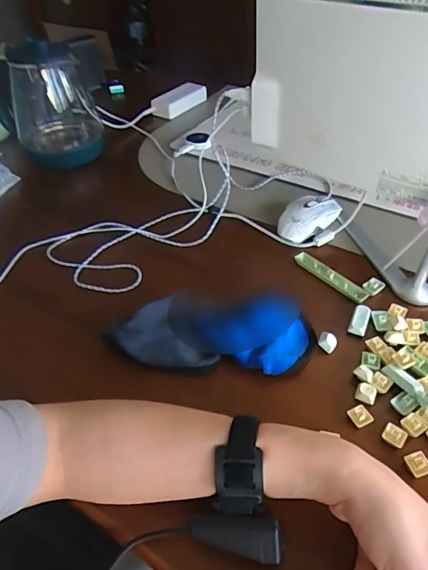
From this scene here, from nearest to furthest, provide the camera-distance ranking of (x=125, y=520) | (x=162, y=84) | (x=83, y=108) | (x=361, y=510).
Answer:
(x=361, y=510), (x=125, y=520), (x=83, y=108), (x=162, y=84)

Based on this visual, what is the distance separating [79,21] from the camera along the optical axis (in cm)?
213.3

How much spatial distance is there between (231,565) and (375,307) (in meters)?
0.328

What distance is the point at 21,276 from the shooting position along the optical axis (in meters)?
0.569

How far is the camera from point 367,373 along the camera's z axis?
43.4 centimetres

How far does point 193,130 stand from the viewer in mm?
886

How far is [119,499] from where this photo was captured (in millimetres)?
336

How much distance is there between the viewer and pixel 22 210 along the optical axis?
727 mm

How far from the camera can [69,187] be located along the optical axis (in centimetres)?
78.3

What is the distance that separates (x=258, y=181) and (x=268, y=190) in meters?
0.031

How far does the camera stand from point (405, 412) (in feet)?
1.344

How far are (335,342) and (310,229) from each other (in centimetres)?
19.9

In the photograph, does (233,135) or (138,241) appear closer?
(138,241)

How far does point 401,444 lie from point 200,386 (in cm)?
20.6

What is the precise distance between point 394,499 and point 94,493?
0.731 feet

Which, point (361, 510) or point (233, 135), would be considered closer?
point (361, 510)

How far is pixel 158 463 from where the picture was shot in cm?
31.3

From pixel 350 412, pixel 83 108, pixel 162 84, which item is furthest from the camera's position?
pixel 162 84

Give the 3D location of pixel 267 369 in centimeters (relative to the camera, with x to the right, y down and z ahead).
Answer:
(5.6, 8.8, 43.2)

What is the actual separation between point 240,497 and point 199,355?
16.9 centimetres

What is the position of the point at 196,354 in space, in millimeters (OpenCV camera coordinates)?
(-19, 77, 460)

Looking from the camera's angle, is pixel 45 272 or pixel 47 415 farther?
pixel 45 272

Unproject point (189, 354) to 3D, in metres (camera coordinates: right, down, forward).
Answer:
(-0.027, 0.077, 0.459)
